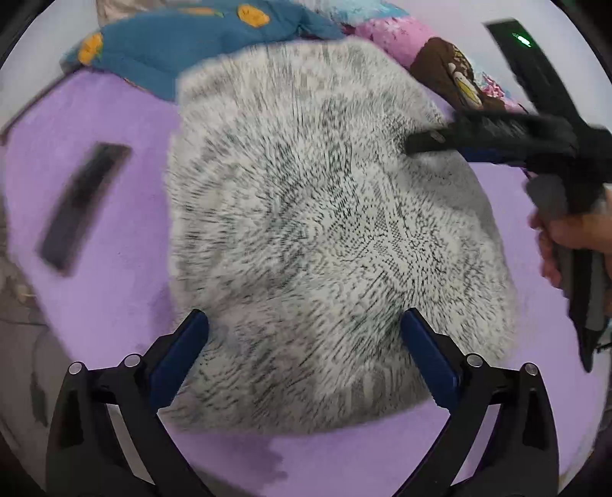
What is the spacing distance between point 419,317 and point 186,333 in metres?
0.107

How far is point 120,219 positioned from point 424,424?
1.190 feet

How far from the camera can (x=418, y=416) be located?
16.8cm

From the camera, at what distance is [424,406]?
173mm

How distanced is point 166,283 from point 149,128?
0.205 metres

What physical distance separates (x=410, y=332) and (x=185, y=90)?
21.4 centimetres

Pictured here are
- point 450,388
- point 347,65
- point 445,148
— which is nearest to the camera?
point 450,388

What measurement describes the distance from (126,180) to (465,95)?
35.37 inches

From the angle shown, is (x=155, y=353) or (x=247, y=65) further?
(x=247, y=65)

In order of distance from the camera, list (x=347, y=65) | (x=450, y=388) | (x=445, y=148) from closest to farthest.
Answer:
(x=450, y=388)
(x=445, y=148)
(x=347, y=65)

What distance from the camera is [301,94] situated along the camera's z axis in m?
0.136

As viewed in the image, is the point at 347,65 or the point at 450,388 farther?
the point at 347,65

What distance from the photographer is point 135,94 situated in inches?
9.20

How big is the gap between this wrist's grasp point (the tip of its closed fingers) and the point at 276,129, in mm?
109

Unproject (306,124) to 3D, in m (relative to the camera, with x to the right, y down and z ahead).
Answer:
(0.002, -0.078, 0.133)

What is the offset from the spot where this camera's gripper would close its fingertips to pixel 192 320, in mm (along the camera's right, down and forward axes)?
(-50, -2, -35)

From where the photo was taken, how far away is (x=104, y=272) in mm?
160

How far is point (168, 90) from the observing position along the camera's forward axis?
0.828 ft

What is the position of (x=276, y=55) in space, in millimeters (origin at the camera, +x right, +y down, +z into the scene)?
(-21, -156, 142)

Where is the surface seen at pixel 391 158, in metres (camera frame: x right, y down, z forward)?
(0.059, -0.061, 0.142)

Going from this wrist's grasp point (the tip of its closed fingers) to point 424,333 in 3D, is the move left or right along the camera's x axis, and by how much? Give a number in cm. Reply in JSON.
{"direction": "right", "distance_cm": 5.3}

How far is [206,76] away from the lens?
0.431 feet

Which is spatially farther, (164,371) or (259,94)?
(259,94)

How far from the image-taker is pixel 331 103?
0.139 meters

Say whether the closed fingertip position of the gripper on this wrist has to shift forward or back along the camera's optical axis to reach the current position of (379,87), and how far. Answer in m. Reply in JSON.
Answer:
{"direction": "forward", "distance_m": 0.027}

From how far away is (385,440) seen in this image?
0.507 feet

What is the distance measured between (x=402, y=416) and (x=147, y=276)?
0.262 meters
